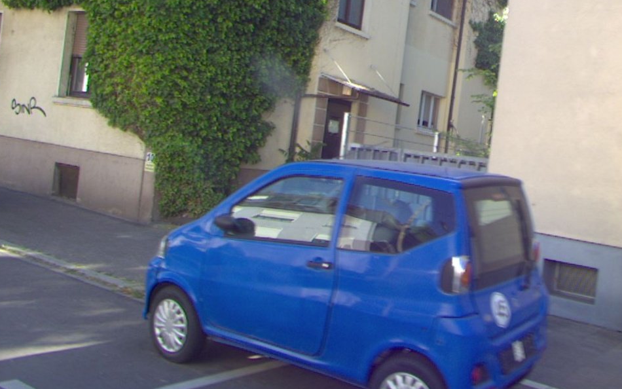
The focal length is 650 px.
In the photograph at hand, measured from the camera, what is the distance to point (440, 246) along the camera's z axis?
3.49 m

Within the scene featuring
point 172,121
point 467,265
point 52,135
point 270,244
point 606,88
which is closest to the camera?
point 467,265

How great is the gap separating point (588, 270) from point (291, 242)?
423cm

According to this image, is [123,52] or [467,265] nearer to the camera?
[467,265]

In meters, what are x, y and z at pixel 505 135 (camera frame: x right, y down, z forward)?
(2.30, -0.67, 7.36)

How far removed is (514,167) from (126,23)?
6.80 m

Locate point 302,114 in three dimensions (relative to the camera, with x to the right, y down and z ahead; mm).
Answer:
(-132, -1587, 13483)

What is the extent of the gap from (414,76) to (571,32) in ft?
32.1

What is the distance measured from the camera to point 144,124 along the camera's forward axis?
36.1ft

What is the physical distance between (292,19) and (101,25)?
323 cm

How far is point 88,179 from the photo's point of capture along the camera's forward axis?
1212cm

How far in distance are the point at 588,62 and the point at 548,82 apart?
0.50 metres

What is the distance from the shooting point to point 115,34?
11135 millimetres

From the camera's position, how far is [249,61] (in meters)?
12.0

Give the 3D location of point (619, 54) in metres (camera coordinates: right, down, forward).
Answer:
(3.31, -1.45, 6.47)

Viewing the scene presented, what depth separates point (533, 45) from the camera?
23.4 feet

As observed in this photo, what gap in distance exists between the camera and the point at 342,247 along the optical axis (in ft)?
12.8

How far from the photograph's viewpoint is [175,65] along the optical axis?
35.7ft

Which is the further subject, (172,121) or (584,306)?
(172,121)

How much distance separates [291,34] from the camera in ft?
41.4

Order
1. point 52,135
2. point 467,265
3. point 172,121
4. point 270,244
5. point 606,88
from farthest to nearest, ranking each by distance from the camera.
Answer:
point 52,135 > point 172,121 > point 606,88 > point 270,244 > point 467,265

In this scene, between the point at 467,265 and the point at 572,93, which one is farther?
the point at 572,93

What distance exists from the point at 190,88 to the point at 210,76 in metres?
0.44
